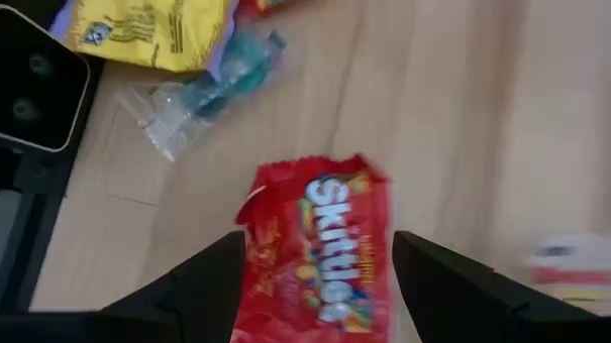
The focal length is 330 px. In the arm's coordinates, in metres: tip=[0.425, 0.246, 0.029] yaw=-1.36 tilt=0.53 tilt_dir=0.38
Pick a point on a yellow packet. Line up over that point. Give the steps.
Yellow packet: pixel (153, 30)
Spot straight below the gripper: (319, 239)
Error right in the image ≈ -0.065 m
Error up in the image ≈ 0.080 m
Image right, in the arm's axes = (cos(yaw), sin(yaw)) = (cos(-1.36), sin(-1.36)) = (0.209, -0.978)
Image up, in the arm's axes = (-sin(yaw), cos(yaw)) = (0.978, 0.209)
Move = error right × image right + error up × image up = -0.065 × (0.209, -0.978) + 0.080 × (0.978, 0.209) = (0.065, 0.080) m
Goal = tip + move = (0.425, 0.246) + (0.065, 0.080) = (0.490, 0.326) m
Distance to move = √(0.065² + 0.080²) = 0.103 m
Lined up before moving (within 0.02 m)? 0.103 ≥ 0.02, so no
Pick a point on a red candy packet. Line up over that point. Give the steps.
Red candy packet: pixel (316, 267)
Spot straight below the gripper: (319, 239)
Error right in the image ≈ -0.001 m
Error up in the image ≈ -0.011 m
Image right, in the arm's axes = (cos(yaw), sin(yaw)) = (cos(-1.36), sin(-1.36)) = (0.209, -0.978)
Image up, in the arm's axes = (-sin(yaw), cos(yaw)) = (0.978, 0.209)
Move = error right × image right + error up × image up = -0.001 × (0.209, -0.978) + (-0.011) × (0.978, 0.209) = (-0.011, -0.001) m
Goal = tip + move = (0.425, 0.246) + (-0.011, -0.001) = (0.414, 0.245) m
Distance to move = √((-0.011)² + (-0.001)²) = 0.011 m
Lined up before moving (within 0.02 m)? 0.011 < 0.02, so yes
